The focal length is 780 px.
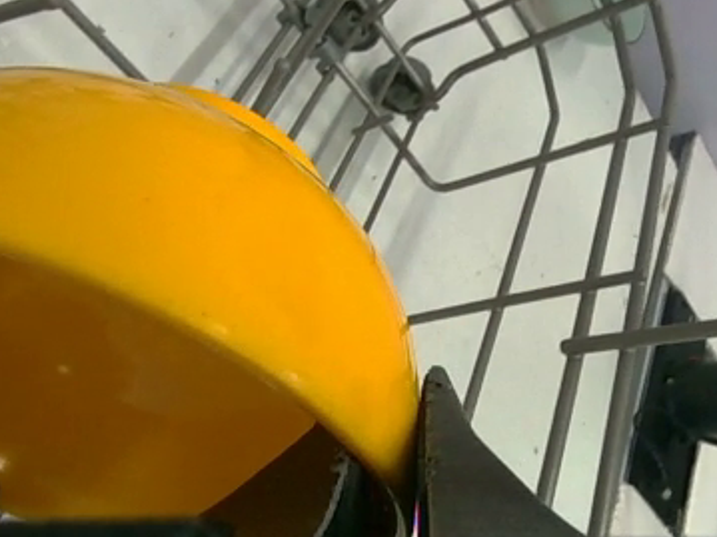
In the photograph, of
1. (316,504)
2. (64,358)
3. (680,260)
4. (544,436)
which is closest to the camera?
(316,504)

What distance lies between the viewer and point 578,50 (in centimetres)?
60.9

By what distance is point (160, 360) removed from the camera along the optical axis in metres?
0.173

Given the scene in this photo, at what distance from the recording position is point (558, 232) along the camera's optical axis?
21.37 inches

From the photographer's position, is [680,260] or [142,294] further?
[680,260]

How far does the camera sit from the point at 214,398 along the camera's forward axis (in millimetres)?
171

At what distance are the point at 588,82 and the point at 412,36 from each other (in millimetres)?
217

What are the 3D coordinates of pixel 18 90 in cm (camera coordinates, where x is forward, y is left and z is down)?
(10.3, 4.3, -2.2)

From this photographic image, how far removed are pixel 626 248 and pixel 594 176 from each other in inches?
2.67

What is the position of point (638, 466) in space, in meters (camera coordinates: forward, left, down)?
(0.567, -0.212, 0.150)

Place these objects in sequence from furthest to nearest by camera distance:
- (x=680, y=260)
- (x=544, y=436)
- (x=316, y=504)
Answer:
(x=680, y=260) → (x=544, y=436) → (x=316, y=504)

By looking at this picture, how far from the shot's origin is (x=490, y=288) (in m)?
0.473

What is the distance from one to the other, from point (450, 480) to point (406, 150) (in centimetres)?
35.2

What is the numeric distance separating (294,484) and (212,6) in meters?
0.302

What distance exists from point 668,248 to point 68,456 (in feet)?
1.954

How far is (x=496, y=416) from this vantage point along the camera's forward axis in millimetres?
458

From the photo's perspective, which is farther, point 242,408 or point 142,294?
point 242,408

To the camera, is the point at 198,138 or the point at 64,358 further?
the point at 64,358

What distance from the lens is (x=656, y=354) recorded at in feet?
2.044

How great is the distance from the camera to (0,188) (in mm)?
88

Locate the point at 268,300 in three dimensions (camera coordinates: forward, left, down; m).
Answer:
(0.095, 0.011, 0.004)

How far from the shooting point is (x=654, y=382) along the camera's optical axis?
24.05 inches

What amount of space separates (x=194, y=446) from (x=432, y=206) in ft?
0.970
